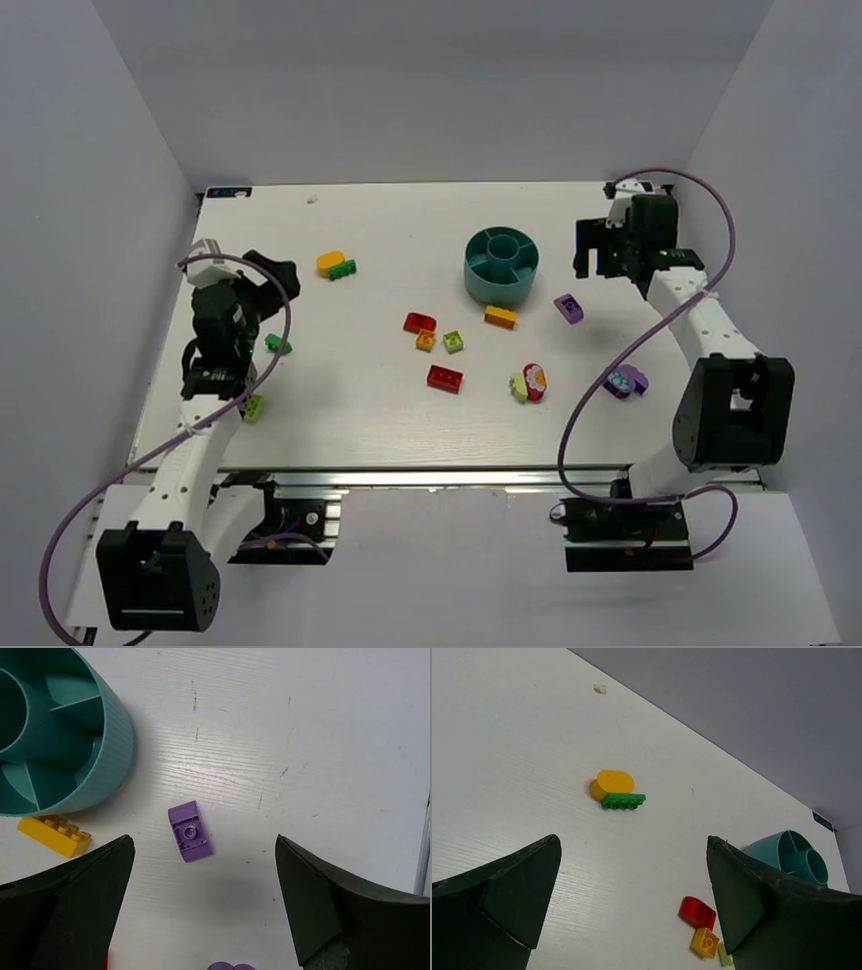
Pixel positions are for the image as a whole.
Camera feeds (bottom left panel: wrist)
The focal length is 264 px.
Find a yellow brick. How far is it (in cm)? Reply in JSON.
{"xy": [53, 834], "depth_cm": 26.9}
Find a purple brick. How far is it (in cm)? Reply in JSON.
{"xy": [190, 832], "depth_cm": 27.7}
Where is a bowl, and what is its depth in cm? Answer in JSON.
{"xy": [111, 748], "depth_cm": 21.7}
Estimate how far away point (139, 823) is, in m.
0.297
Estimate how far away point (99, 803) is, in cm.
27.5
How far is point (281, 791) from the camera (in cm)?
29.5
